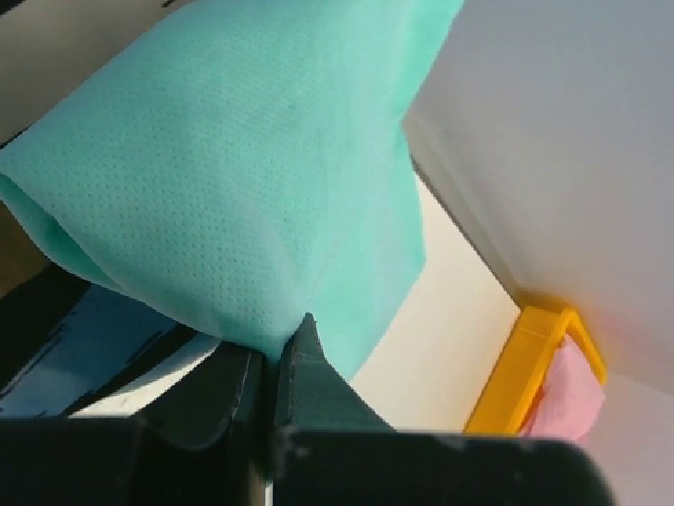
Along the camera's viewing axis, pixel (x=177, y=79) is 12.5 cm out.
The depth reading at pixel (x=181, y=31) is 13.4 cm.
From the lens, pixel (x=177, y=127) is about 12.0 cm away.
